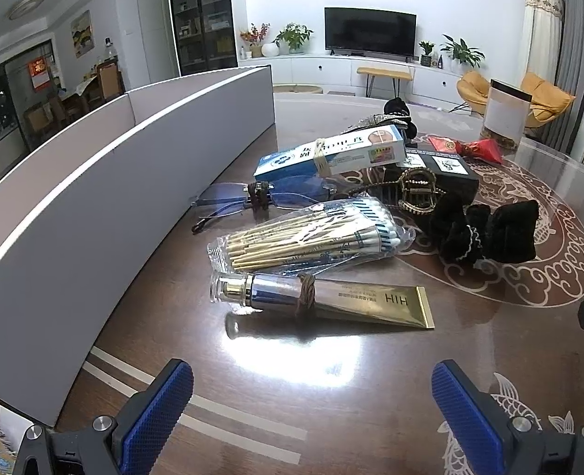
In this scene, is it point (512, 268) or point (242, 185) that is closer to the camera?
point (512, 268)

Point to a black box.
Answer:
(458,183)

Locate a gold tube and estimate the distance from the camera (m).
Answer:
[340, 302], 0.164 m

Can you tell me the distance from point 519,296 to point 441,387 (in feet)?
0.492

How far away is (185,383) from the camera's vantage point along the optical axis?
10.2cm

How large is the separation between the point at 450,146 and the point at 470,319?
10.66 inches

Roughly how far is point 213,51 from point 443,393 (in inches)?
151.30

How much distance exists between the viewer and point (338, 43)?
255.0 cm

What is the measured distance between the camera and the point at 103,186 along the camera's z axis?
0.548 feet

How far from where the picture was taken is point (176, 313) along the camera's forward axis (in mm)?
187

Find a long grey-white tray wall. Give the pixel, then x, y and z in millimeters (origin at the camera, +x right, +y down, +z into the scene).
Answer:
(99, 200), at (-134, -31, 166)

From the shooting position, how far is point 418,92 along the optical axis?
2.425 metres

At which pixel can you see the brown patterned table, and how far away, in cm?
[364,423], 12.4 cm

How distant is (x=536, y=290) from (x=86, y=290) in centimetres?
35.5

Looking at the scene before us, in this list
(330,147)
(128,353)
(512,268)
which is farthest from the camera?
(330,147)

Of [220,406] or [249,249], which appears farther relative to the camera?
[249,249]

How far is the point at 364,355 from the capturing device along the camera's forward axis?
0.155 meters

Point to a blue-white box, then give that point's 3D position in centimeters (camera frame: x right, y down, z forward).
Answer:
(331,156), at (3.6, -7.6, 25.6)

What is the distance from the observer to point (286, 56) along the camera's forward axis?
2707 mm

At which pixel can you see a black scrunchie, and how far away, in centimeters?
(489, 230), 17.1 centimeters

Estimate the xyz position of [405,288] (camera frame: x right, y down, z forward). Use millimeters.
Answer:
(78, 34, 183)

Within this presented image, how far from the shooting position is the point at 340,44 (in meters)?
2.548

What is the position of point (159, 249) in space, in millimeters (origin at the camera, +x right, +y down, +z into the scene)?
(-121, 8, 241)
